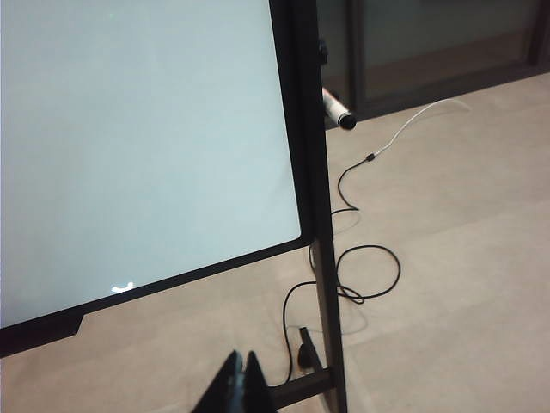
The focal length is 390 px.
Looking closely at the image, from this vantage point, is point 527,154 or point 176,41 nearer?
point 176,41

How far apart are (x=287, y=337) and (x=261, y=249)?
0.74m

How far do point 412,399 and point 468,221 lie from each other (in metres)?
0.70

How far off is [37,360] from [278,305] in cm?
76.8

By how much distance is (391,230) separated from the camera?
1.43 m

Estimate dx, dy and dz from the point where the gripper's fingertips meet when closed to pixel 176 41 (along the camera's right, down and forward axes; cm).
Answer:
(-7.7, -17.3, 23.0)

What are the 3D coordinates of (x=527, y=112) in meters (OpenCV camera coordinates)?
(1.213, -0.455, 1.926)

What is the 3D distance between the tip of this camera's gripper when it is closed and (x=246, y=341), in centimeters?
112.6

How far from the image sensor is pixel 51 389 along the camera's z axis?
113.3 cm

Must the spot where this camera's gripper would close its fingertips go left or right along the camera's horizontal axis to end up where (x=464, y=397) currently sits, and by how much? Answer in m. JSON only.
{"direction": "right", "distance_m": 0.451}

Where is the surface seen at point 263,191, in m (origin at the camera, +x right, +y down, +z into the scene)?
(-0.019, -0.015, 0.436)

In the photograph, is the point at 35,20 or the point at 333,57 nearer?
the point at 35,20

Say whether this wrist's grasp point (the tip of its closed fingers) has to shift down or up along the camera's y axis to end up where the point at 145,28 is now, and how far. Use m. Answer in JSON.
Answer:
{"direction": "up", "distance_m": 0.178}

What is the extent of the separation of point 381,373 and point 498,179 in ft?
3.20

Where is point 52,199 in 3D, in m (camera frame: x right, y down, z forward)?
(-0.215, -0.006, 0.372)

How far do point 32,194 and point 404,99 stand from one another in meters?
2.06

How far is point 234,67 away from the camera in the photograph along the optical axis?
0.35 meters

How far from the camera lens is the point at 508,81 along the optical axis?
7.214ft

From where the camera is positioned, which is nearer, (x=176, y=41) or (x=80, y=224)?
(x=176, y=41)

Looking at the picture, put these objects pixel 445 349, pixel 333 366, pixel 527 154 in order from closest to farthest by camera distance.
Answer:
pixel 333 366
pixel 445 349
pixel 527 154

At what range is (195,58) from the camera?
0.34 m

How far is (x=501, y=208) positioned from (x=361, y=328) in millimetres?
730

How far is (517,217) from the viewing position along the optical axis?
138.3 centimetres

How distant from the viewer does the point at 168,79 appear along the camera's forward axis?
340 mm

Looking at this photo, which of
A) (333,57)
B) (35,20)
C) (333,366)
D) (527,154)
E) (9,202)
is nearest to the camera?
(35,20)

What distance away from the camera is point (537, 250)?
125.5cm

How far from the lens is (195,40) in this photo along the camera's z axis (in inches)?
12.97
